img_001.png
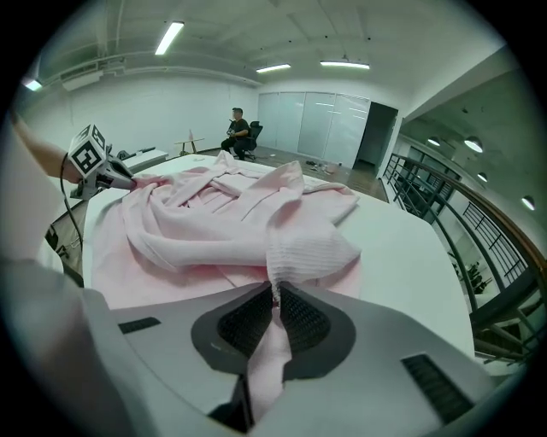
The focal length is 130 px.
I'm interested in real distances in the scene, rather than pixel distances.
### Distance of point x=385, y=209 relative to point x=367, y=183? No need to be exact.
3.45 metres

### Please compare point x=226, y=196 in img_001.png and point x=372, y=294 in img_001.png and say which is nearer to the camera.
point x=372, y=294 in img_001.png

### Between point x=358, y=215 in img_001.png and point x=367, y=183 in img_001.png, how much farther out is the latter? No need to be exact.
2.63 metres

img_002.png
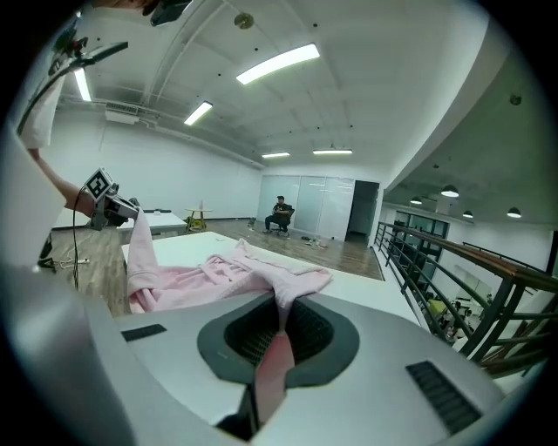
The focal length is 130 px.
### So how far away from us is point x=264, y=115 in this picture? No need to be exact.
3.35 metres

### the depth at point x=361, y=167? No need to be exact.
4.03 metres

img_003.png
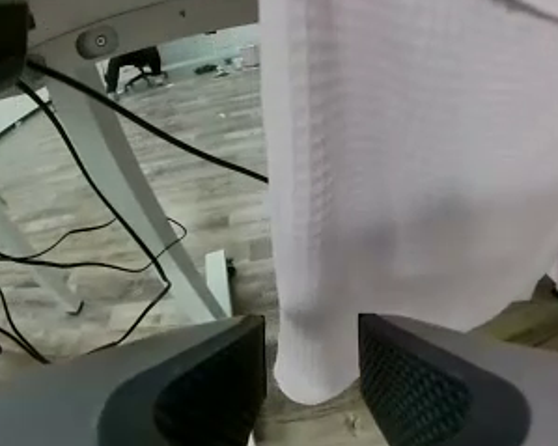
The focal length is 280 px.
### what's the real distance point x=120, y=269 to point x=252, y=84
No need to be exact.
2.14 metres

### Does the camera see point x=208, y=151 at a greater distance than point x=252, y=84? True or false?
false

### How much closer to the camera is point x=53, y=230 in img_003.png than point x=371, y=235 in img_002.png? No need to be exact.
2.76 metres

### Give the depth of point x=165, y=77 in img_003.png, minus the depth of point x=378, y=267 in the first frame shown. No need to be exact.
3.40 metres

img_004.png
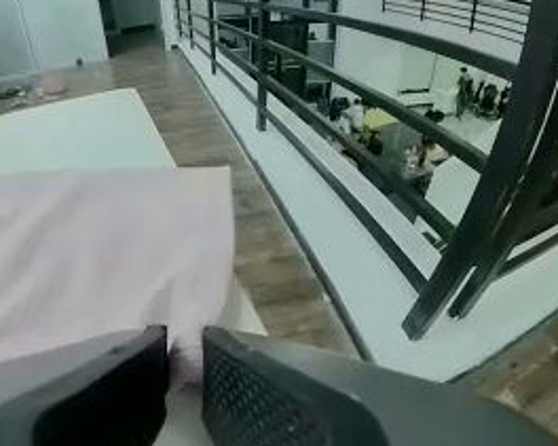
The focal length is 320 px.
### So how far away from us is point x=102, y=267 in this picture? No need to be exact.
0.13 metres

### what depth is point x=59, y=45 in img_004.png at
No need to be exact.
3.21 metres

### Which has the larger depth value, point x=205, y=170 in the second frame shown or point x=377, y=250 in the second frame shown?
point x=205, y=170 in the second frame shown

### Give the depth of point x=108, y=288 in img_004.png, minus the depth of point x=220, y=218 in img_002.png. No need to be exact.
-4.93 metres

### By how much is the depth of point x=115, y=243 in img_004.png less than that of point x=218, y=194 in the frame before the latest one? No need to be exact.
1.16 metres

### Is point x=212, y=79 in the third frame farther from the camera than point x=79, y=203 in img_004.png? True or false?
true

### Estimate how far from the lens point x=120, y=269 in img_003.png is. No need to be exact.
1.10 metres

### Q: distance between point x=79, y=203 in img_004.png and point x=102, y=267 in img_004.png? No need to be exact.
0.06 metres

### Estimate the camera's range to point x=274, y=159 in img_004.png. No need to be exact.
1.53 metres

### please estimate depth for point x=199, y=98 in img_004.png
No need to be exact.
2.32 metres

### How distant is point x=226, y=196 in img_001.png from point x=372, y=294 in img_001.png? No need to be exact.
0.32 metres

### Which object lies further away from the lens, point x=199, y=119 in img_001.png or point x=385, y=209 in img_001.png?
point x=199, y=119 in img_001.png

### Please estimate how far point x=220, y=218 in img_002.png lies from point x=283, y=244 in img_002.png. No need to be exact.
3.12 metres

